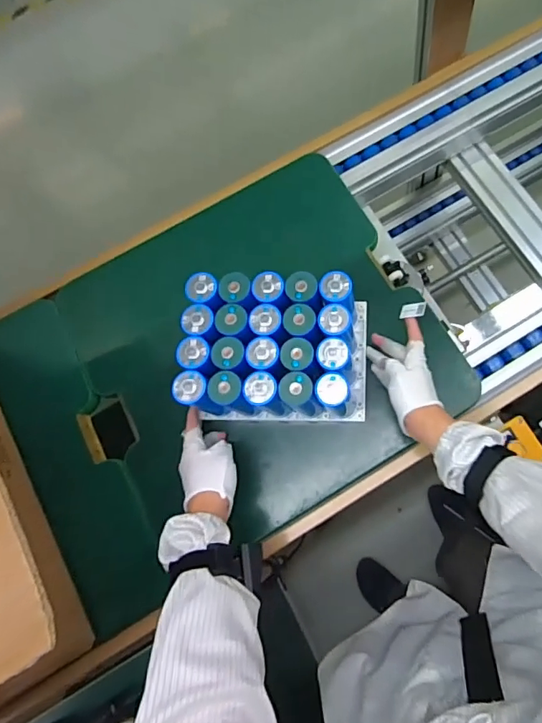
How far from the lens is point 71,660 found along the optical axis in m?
0.707

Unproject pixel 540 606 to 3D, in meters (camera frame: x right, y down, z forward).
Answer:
(0.335, 0.301, 0.584)

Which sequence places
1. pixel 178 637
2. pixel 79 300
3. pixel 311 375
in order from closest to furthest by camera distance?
pixel 178 637 → pixel 311 375 → pixel 79 300

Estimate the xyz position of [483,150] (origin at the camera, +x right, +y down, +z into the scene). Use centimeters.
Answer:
(43.0, -42.7, 90.2)

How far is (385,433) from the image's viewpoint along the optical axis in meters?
0.699

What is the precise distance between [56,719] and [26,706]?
0.146 ft

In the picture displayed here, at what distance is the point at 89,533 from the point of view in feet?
2.496

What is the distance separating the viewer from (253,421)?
718 mm

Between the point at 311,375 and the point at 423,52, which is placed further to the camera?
the point at 423,52

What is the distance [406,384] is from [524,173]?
0.941 m

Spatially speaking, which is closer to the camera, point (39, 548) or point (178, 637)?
point (178, 637)

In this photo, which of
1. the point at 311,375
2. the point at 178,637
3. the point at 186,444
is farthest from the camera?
the point at 186,444

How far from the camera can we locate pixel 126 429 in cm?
80.5

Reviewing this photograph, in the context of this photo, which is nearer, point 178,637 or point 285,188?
point 178,637

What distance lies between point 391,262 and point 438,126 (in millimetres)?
313

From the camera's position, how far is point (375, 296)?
29.39 inches

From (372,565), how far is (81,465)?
929 millimetres

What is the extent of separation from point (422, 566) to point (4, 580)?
112.0cm

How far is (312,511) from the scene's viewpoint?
27.86 inches

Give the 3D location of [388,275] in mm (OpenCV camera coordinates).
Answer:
(191, -140, 754)

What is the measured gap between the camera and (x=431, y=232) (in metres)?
1.235

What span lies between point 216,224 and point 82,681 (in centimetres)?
65.7

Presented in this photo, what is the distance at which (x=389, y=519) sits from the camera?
1.416 meters
